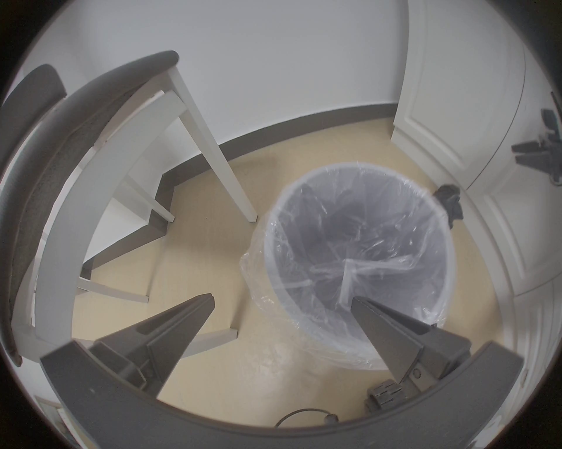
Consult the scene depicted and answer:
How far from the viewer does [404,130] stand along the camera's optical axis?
44.4 centimetres

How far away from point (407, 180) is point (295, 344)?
39.3cm

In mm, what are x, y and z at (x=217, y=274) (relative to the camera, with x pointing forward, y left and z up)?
(410, 188, -143)

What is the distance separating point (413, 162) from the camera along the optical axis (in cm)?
47.4

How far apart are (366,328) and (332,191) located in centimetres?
19.1

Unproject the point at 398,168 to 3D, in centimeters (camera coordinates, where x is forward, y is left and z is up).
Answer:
(47.4, -45.5, 22.2)

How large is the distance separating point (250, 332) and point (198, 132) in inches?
17.36

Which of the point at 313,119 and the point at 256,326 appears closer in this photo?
the point at 256,326

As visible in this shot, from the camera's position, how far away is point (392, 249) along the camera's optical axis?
214 millimetres

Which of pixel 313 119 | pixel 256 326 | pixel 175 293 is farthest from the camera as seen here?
pixel 313 119

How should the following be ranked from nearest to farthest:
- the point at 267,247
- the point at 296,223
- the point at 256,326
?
the point at 267,247, the point at 296,223, the point at 256,326

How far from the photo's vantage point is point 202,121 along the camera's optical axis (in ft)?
0.666

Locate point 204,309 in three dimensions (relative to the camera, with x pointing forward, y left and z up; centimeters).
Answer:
(8.2, 4.9, -5.4)

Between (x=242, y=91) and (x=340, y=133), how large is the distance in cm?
46.9

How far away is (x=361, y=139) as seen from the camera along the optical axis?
58.5cm

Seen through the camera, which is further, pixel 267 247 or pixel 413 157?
pixel 413 157

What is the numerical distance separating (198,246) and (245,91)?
58.6 centimetres

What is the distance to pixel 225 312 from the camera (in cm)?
35.4

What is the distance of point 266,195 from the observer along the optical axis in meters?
0.516

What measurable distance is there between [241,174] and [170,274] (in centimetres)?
47.0

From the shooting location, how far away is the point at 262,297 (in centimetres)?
36.1

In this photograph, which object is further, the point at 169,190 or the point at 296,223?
the point at 169,190

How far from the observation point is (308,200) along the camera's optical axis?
0.695 feet
